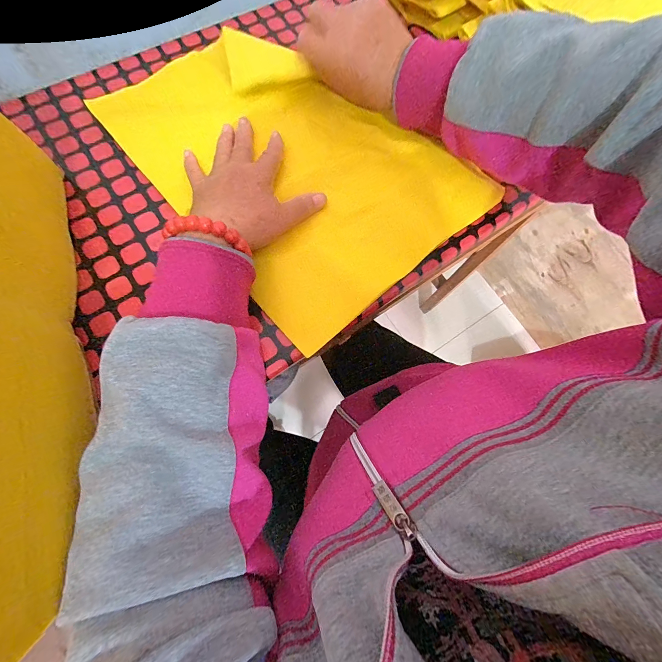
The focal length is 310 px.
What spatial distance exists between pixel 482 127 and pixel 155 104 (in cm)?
33.3

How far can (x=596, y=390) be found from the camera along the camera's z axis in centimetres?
17.5

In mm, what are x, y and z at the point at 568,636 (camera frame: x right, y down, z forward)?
(92, 118, 120)

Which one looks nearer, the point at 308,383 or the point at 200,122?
the point at 200,122

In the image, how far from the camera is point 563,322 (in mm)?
1004

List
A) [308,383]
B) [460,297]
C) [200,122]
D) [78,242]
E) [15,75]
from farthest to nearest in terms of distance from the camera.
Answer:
[460,297], [308,383], [15,75], [200,122], [78,242]

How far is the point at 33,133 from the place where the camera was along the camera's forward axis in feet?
1.07

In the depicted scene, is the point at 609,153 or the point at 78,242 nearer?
the point at 609,153

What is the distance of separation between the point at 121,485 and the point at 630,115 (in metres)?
0.40

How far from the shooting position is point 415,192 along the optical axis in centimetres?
32.0

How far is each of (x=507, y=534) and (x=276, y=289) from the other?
23.5cm

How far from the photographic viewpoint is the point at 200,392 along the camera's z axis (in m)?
0.21

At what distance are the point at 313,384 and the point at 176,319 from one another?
0.83 m

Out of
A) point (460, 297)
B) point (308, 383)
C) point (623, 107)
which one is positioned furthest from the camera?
point (460, 297)

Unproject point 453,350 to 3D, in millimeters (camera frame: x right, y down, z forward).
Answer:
(439, 71, 1113)

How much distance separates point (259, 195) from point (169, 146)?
138mm

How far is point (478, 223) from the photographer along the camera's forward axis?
326mm

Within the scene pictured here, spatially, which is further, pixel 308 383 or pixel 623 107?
pixel 308 383

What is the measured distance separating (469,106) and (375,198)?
10.6 cm

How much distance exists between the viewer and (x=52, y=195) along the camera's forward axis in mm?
285

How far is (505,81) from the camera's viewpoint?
25.0 cm

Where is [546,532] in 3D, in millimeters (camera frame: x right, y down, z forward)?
(98, 92, 142)

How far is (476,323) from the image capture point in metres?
1.13
